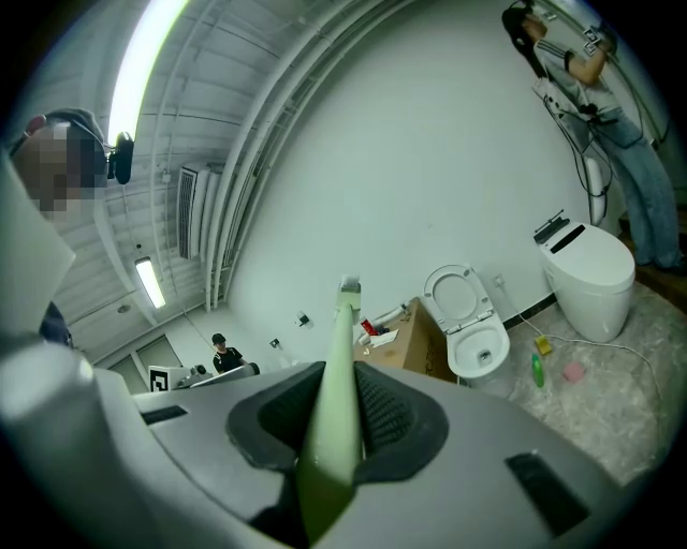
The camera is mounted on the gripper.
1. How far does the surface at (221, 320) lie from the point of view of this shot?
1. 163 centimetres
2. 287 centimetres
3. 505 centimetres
2
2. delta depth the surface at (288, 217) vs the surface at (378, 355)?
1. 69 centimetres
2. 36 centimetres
1
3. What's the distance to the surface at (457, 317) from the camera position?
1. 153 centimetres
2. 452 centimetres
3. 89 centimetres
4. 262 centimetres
3
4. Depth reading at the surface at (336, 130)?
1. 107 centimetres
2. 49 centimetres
1
